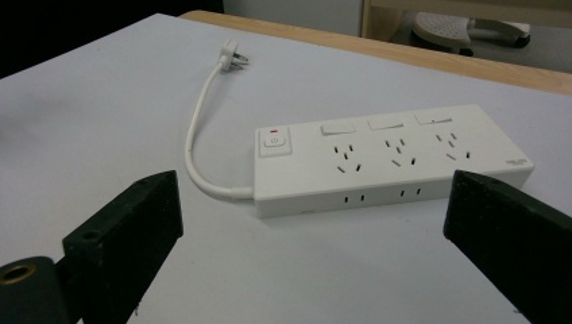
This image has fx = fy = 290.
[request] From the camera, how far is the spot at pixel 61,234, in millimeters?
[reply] 240 mm.
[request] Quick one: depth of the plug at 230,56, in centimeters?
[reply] 39.5 cm.
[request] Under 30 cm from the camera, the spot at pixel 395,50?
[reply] No.
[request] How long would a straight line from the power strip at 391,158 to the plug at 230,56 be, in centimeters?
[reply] 26.6 cm.
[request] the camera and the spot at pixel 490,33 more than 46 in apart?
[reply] Yes.
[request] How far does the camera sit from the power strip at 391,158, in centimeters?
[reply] 23.8 cm.
